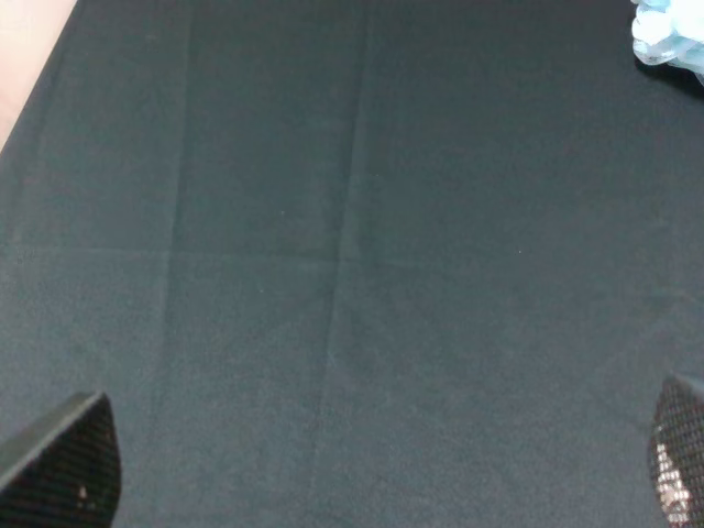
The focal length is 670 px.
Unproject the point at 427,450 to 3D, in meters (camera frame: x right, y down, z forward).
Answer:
(0.038, 0.095, 0.336)

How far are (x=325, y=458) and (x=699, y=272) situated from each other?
0.786ft

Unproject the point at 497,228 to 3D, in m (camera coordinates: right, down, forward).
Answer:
(0.089, -0.020, 0.406)

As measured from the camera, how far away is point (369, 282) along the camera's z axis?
38.6 cm

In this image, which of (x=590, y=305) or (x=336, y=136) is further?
(x=336, y=136)

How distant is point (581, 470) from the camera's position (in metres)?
0.333

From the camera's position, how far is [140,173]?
0.422 meters

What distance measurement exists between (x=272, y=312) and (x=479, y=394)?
12.1 cm

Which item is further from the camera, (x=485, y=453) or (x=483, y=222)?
(x=483, y=222)

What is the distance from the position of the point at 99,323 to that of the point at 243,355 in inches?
3.20

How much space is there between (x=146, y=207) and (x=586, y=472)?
0.287 meters

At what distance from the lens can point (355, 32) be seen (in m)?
0.495

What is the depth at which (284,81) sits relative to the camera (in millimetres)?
469

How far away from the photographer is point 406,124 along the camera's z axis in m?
0.448

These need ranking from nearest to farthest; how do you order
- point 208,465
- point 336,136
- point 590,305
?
point 208,465
point 590,305
point 336,136

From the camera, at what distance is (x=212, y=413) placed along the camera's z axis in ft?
1.126

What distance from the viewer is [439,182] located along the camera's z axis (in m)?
0.424

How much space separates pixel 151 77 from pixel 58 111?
65 millimetres

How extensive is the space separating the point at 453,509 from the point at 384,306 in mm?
113

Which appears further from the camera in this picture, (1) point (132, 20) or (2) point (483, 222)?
(1) point (132, 20)

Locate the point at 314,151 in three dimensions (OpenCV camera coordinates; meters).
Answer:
(-0.024, -0.071, 0.436)

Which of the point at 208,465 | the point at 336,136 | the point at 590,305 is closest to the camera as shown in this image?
the point at 208,465

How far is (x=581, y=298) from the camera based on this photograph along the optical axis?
0.382 meters
